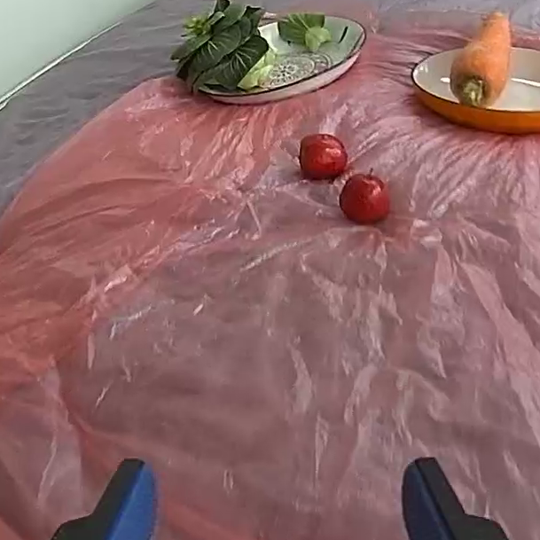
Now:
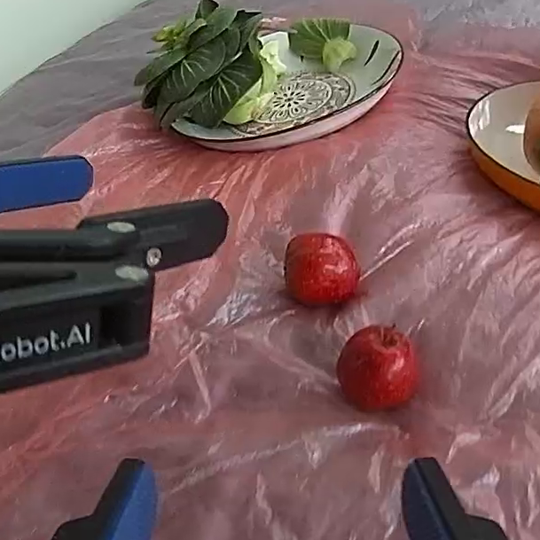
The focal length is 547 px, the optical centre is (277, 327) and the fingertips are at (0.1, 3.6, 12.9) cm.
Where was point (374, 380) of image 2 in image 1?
[362, 198]
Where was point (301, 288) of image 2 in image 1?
[311, 164]
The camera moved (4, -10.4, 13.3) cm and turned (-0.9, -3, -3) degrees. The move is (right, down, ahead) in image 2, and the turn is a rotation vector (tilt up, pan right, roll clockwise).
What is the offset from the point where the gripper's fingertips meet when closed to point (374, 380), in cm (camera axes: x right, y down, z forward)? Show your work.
Match in image 1: (362, 198)
Lens distortion: small
Corrected for the turn = (362, 198) rotated by (0.9, 3, 3) degrees = (399, 193)
Parallax in y = 193 - 380 = -187 px
Pixels from centre = 193 - 327 = -134 px
Depth = (focal length * move down - pixels from centre * move ahead) / parallax = (547 * (-10.4) - (-134) * 13.3) / (-187) = (-5688.8 - (-1782.2)) / (-187) = -3906.6 / (-187) = 20.9 cm
Right of the camera = (x - centre x) * depth / focal length = (374 - 277) * 20.9 / 547 = 3.7 cm
Down from the camera = (y - centre y) * depth / focal length = (380 - 327) * 20.9 / 547 = 2.0 cm
Offset = (right, down, depth) - fingertips = (3.7, 2.0, 20.9) - (0.1, 3.6, 12.9) = (3.6, -1.6, 8.0) cm
Between the fingers? no
